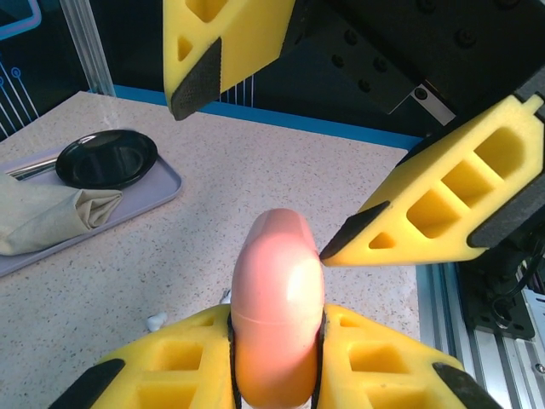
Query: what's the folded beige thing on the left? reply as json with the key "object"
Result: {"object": "cloth"}
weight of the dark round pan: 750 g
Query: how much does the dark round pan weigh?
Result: the dark round pan weighs 750 g.
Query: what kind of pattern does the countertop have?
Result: small scattered speckles
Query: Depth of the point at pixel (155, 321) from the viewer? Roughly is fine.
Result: 13 in
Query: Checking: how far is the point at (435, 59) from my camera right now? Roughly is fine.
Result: 5 in
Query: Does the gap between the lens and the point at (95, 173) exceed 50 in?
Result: no
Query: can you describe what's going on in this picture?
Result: yellow gripper fingers are holding a smooth, shiny pink rounded object above a speckled, light-coloured countertop. off to the left there's a pale purple tray with a dark round pan and a folded beige cloth on it. more yellow fingers on a black mount reach in from the top and right.
